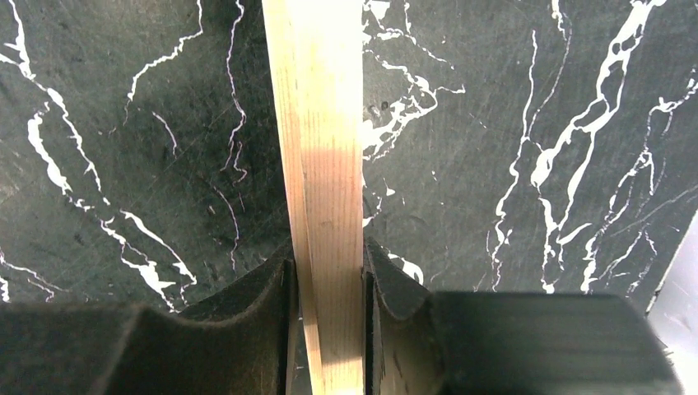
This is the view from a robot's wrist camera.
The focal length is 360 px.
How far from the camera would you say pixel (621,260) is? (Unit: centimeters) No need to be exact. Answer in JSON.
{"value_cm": 25}

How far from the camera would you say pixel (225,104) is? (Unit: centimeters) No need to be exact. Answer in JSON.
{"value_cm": 12}

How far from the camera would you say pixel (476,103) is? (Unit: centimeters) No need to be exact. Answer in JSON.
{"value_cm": 15}

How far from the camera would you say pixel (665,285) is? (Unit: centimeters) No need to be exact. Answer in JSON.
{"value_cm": 33}

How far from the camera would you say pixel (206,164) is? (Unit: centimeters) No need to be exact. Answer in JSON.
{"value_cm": 13}

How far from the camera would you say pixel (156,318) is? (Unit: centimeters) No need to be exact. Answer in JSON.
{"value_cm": 4}

